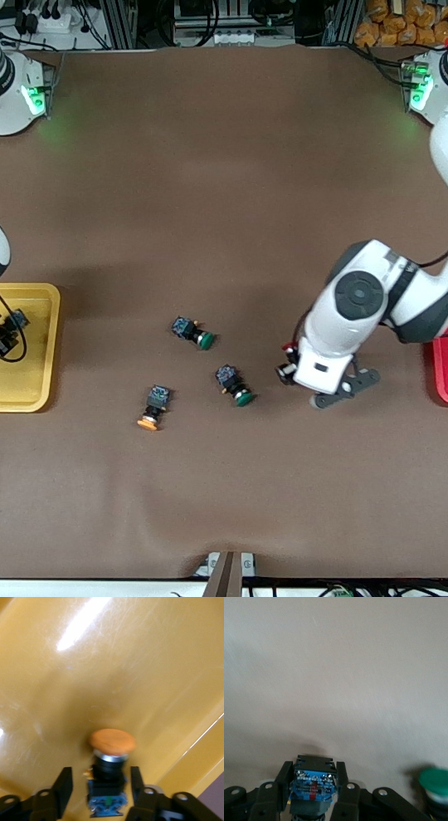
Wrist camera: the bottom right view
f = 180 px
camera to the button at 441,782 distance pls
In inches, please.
6.9 inches

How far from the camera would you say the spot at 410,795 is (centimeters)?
19.9 centimeters

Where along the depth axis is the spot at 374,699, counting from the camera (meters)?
0.181 meters

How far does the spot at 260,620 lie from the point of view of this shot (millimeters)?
154 millimeters

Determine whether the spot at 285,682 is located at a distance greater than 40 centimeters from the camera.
no

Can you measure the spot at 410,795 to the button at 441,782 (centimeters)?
3.9 centimeters

